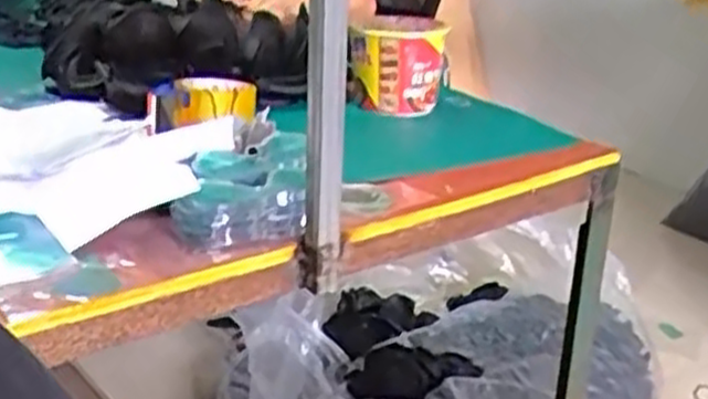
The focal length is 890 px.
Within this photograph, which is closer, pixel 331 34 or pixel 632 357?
pixel 331 34

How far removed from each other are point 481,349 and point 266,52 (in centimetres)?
94.5

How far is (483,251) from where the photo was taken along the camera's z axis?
7.715 ft

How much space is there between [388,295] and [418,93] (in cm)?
112.5

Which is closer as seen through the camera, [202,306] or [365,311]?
[202,306]

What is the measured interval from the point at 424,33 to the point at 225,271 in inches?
21.23

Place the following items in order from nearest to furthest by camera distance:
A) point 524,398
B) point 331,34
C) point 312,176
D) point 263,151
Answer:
point 331,34 → point 312,176 → point 263,151 → point 524,398

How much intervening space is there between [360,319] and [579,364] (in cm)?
84.3

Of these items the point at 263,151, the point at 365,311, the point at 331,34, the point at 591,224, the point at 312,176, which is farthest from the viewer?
the point at 365,311

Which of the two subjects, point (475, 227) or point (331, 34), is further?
point (475, 227)

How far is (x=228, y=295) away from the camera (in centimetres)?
80.0

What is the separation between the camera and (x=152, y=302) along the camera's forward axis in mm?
764

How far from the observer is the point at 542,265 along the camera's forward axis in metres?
2.18

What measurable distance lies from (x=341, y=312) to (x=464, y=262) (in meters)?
0.51

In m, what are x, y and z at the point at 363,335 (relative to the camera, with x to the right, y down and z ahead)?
(0.023, 0.311, 2.025)

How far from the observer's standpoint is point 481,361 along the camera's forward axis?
1.83 meters

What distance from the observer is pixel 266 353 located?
5.908 ft

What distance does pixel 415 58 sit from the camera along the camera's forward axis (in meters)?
1.15

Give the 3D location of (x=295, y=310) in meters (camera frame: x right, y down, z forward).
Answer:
(-0.123, 0.233, 1.868)

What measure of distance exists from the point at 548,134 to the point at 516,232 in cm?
109.2

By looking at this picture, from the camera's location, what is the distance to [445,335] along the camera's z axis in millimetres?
2033

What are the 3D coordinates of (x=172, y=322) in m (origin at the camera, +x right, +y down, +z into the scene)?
(-0.158, 0.107, 0.772)

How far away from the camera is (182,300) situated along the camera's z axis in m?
0.78
